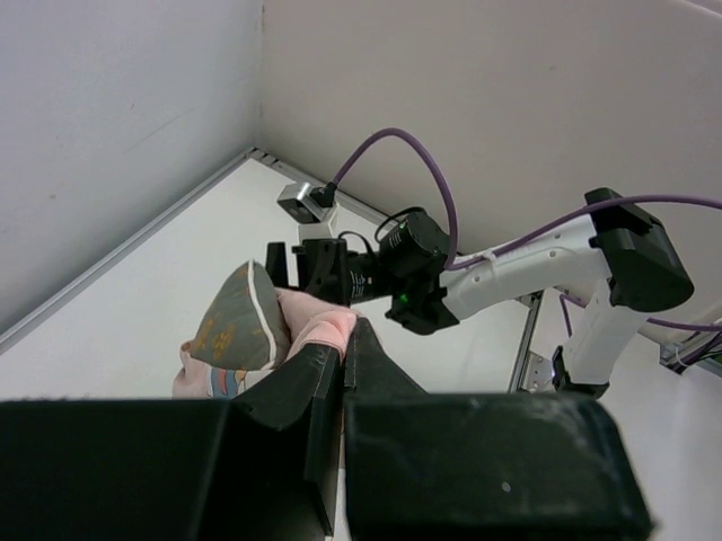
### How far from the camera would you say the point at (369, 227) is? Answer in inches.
38.0 inches

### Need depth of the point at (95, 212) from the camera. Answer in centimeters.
72.2 centimeters

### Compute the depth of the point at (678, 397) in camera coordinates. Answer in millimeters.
861 millimeters

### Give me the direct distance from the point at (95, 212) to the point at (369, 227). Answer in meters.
0.517 meters

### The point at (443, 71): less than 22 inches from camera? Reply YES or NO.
NO

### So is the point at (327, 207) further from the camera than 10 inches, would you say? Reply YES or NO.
YES

